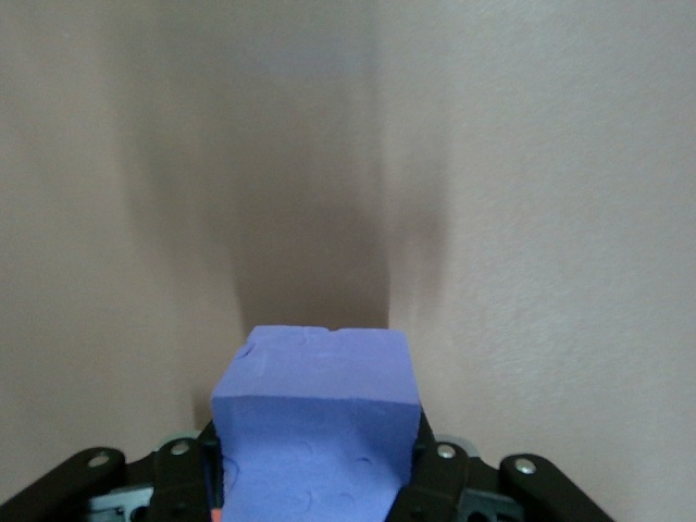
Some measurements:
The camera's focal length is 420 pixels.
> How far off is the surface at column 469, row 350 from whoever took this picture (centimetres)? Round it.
Looks like 19 centimetres.
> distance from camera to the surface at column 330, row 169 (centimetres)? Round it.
About 18 centimetres.
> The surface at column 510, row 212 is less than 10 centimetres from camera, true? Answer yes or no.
No
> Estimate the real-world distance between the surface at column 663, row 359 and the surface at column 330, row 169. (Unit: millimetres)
165 millimetres or so.
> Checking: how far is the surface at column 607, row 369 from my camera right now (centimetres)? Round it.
The surface at column 607, row 369 sits about 18 centimetres away.
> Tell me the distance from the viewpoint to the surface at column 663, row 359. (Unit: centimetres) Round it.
18 centimetres or so.
